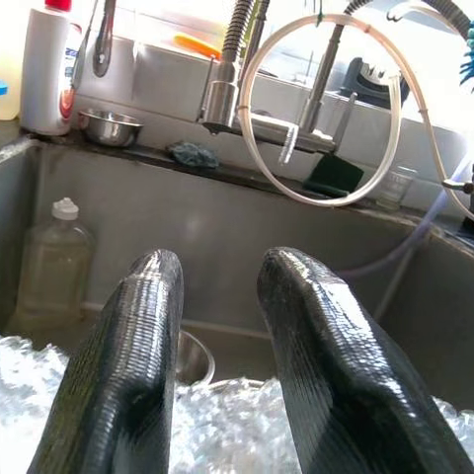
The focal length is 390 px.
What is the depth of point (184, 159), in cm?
50.6
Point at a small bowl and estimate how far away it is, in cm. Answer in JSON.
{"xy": [110, 127], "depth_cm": 48.6}
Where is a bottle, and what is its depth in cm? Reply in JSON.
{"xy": [51, 271], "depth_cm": 47.7}
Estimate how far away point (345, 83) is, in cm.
58.4
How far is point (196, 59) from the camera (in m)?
0.51
